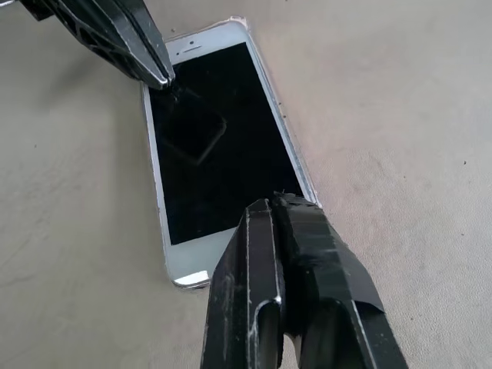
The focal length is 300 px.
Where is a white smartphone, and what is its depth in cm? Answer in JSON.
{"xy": [251, 161], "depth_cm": 12.1}
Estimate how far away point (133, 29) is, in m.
0.12
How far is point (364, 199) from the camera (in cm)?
11.3
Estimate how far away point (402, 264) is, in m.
0.10
